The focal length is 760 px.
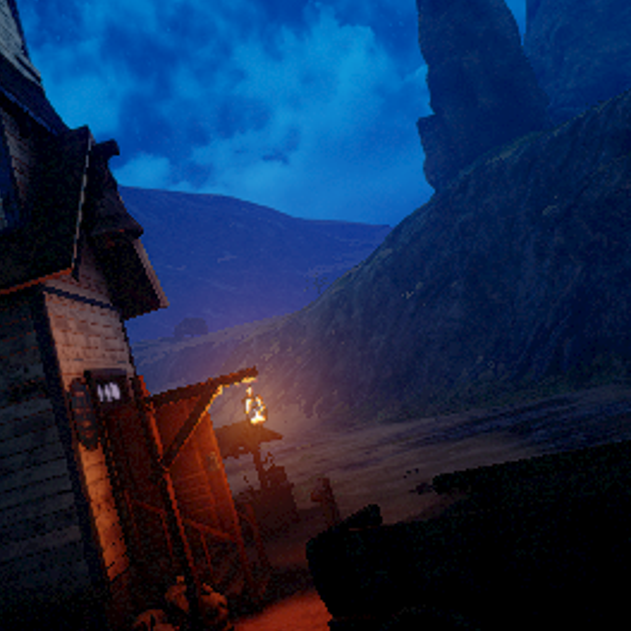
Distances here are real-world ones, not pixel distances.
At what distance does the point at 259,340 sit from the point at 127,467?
52.9 m

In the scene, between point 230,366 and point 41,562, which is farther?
point 230,366

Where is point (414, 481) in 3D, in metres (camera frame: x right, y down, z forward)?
(2.08, 3.60, 18.24)

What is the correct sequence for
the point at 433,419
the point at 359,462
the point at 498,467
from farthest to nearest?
the point at 433,419
the point at 359,462
the point at 498,467

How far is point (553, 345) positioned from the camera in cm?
3559

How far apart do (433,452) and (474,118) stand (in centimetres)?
5071

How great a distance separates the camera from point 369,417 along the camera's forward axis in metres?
44.3

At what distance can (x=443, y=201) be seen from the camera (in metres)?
56.1

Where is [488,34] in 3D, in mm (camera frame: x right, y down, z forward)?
(15027, -24809, 67585)

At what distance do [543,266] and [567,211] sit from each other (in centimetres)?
313

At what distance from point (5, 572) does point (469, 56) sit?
65227mm

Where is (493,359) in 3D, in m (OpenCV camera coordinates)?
(8.74, 2.02, 41.23)

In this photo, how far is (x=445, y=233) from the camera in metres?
53.7

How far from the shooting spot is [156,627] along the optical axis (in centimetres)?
1009

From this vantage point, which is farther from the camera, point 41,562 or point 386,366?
point 386,366

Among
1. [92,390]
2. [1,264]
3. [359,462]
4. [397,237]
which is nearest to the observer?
[1,264]

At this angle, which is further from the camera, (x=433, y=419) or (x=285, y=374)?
(x=285, y=374)

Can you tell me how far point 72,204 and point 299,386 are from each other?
42.9 meters

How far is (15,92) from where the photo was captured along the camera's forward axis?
450 inches

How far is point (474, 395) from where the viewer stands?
35696 millimetres

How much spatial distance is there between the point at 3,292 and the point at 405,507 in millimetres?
9004

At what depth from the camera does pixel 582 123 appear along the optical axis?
47.9 metres

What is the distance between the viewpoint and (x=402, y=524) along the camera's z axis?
5446mm
